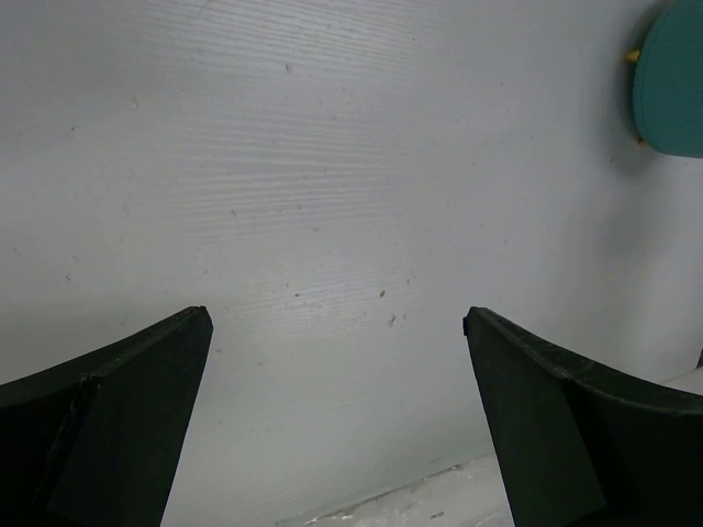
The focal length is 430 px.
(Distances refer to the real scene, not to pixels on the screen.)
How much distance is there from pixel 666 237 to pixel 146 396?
0.581 m

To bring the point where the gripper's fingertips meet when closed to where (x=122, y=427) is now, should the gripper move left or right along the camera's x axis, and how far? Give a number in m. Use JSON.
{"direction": "left", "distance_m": 0.045}

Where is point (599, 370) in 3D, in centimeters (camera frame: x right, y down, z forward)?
(5.1, 2.1, 9.0)

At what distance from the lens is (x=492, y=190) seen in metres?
0.358

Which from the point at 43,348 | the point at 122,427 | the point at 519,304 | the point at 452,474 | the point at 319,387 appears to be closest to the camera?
the point at 122,427

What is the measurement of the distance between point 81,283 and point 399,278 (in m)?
0.214

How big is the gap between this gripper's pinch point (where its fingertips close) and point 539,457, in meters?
0.077

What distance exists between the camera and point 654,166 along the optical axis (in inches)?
17.72

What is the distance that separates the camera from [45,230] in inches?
8.86

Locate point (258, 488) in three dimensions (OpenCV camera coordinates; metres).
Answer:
(-0.076, 0.173, 0.338)

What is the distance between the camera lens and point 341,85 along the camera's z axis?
27.5cm

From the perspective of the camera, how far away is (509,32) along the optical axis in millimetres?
321

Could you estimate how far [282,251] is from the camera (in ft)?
0.950

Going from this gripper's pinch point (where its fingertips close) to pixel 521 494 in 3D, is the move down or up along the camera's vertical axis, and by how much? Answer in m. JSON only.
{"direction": "down", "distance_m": 0.039}

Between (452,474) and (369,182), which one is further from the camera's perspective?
(452,474)

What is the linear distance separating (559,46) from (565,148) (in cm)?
8.4

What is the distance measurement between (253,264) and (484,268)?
20.6cm

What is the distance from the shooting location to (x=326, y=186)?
0.290 metres

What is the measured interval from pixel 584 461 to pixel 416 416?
337mm

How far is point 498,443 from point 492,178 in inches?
10.76

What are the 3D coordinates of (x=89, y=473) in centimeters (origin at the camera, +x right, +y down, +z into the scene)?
(-5.2, 4.0, 8.3)

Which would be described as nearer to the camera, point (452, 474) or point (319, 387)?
point (319, 387)

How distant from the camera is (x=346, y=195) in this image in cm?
29.9

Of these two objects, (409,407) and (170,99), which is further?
(409,407)

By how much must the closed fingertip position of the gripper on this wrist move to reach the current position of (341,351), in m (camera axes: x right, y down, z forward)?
(-0.005, 0.048, 0.186)

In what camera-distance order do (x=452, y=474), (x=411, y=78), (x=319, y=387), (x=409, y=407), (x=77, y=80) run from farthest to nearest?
1. (x=452, y=474)
2. (x=409, y=407)
3. (x=319, y=387)
4. (x=411, y=78)
5. (x=77, y=80)

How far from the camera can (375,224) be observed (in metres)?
0.316
